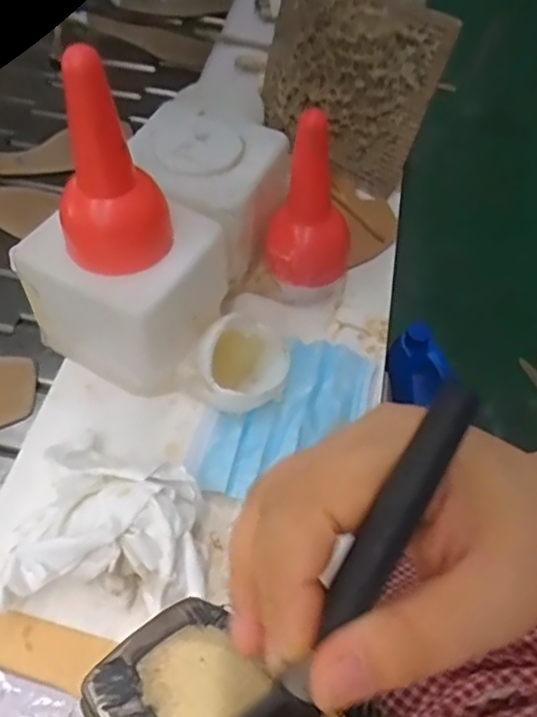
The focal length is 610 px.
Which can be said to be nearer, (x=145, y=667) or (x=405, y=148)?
(x=145, y=667)

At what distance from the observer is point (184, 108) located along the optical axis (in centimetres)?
50.1

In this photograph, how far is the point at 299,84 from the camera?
1.963ft

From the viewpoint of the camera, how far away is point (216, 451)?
44.6cm

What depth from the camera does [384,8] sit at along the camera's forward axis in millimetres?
525

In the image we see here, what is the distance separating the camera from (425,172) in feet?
5.36

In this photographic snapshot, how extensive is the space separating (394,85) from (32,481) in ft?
1.48

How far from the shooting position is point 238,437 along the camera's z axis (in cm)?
44.7

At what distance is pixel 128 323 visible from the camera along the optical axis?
0.40m

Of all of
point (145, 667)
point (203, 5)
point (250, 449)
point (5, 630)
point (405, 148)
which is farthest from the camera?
point (203, 5)

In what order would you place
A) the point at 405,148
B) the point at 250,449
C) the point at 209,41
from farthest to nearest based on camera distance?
1. the point at 209,41
2. the point at 405,148
3. the point at 250,449

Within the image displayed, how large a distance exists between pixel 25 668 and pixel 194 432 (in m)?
0.18

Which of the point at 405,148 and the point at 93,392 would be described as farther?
the point at 405,148

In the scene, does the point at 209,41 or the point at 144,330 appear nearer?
the point at 144,330

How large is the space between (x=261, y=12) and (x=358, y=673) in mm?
786

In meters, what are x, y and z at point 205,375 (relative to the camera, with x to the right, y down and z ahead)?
(-0.046, 0.012, 0.442)

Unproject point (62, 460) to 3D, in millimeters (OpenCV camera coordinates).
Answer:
(-137, 68, 405)

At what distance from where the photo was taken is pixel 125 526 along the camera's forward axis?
0.36m

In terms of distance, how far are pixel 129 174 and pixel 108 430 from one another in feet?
0.62

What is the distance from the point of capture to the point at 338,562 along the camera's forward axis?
6.97 inches

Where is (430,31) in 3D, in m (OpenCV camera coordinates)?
(0.138, -0.278, 0.515)

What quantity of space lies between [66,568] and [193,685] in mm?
178

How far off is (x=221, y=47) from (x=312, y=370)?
480mm
